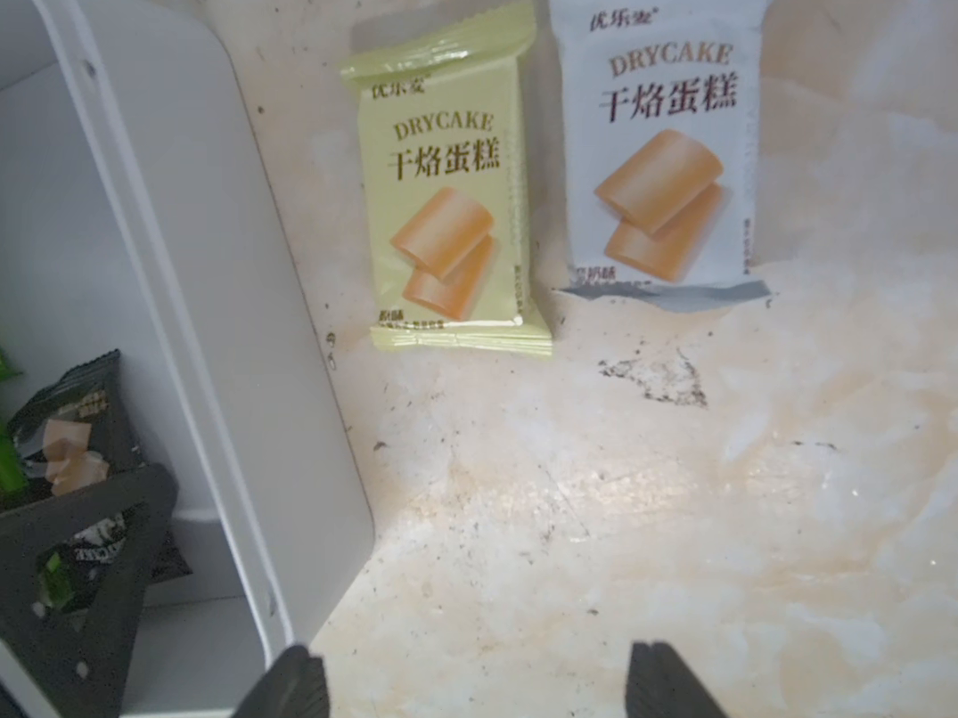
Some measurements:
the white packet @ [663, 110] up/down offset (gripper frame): Up: 6.3 cm.
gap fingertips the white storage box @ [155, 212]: 11.5 cm.
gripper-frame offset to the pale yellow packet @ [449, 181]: Left: 1.0 cm; up: 4.4 cm; forward: 9.3 cm.
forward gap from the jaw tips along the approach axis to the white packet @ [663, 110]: 8.3 cm.
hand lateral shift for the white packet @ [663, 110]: Right: 4.2 cm.
